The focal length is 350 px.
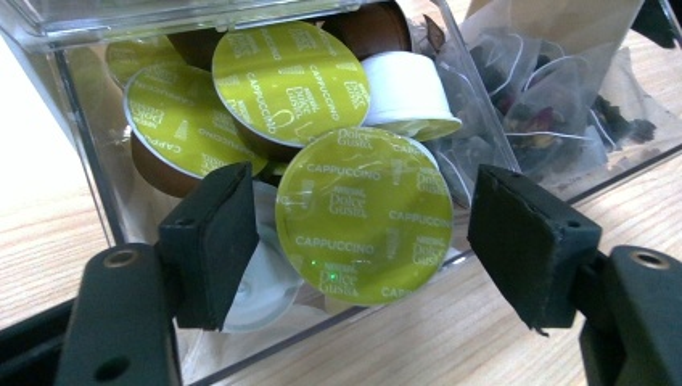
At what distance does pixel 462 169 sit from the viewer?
0.157 metres

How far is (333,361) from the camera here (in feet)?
0.526

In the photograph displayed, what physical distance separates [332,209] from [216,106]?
65 mm

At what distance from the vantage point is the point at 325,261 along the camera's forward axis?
92mm

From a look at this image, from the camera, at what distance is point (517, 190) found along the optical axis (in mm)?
69

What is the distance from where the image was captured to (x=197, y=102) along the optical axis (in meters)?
0.125

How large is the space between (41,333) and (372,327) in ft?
0.447

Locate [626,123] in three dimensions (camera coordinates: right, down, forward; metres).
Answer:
(0.154, -0.037, 0.185)

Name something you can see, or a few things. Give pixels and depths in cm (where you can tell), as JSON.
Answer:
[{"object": "clear drawer", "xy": [82, 105]}, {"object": "green cappuccino capsule", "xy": [365, 217], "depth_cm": 9.9}]

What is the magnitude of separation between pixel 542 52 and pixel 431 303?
15.6 centimetres

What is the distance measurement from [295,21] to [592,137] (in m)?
0.142

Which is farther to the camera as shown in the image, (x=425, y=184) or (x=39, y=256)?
(x=39, y=256)

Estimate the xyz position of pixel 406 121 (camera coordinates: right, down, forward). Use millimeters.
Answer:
(24, -25, 123)

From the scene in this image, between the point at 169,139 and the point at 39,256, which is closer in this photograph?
the point at 169,139

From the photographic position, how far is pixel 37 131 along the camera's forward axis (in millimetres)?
226

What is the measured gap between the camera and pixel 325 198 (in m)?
0.099

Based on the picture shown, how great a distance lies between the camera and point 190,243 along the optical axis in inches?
2.66

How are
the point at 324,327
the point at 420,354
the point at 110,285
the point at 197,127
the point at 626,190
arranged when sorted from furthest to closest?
1. the point at 626,190
2. the point at 420,354
3. the point at 197,127
4. the point at 324,327
5. the point at 110,285
